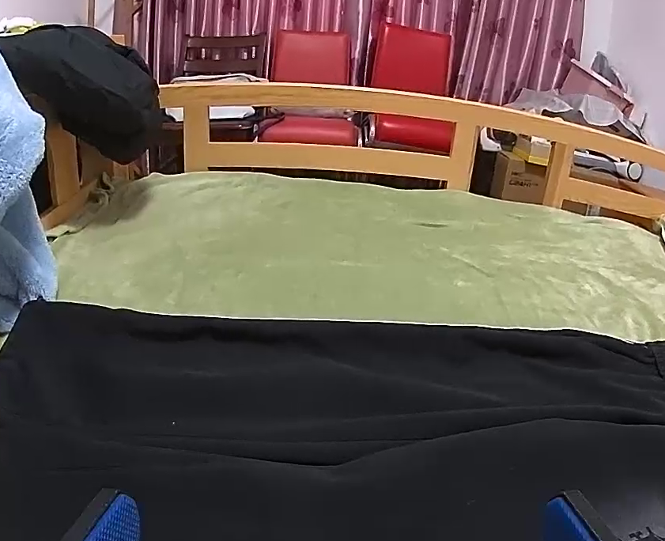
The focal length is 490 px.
What distance is the point at (302, 5) from the camera at? Reply in plain English.
Looks like 2159 mm.
Give a pixel on a green bed, and its distance along the optical axis in millimeters. (Use 'N/A' if it's out of view.)
(349, 249), 883 mm
I want the depth gap: how far behind the point at (273, 304) is the point at (612, 295)? Reply in plain English.
139 mm.
